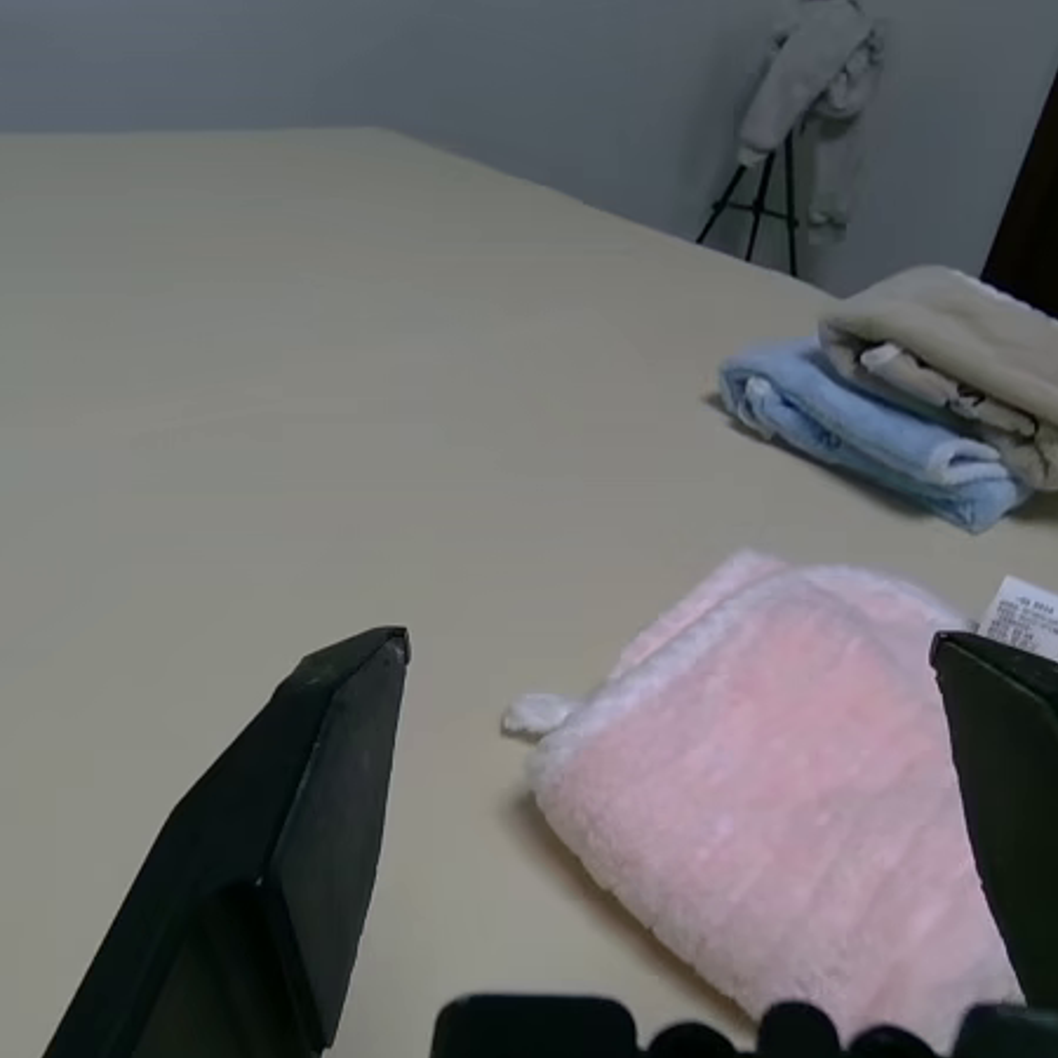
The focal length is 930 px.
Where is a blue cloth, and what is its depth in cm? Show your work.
Location: (784, 386)
Edge pixels: (738, 355), (1000, 517)
Span in the image = √((1000 − 738)² + (517 − 355)²) = 308 px
True span ≈ 16.0 cm
Depth = focal length × true span / span in the image = 930 × 16.0 / 308 = 48.3 cm
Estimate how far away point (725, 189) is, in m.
2.278
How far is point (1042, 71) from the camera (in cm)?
191.4
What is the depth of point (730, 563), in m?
0.337
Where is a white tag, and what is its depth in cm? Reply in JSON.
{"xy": [1030, 619], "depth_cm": 30.3}
